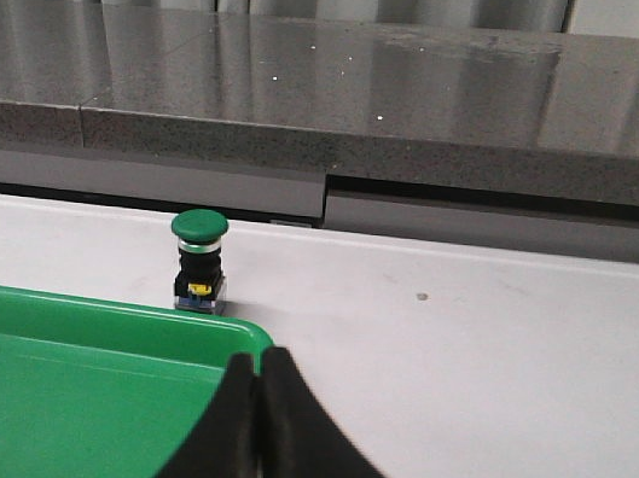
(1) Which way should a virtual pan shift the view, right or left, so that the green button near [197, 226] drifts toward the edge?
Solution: right
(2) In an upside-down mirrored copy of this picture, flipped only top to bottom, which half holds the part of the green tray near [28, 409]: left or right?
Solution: left
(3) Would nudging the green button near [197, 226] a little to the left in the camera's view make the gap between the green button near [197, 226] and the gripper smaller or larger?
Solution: larger
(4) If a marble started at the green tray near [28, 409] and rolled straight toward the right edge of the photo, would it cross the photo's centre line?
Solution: yes
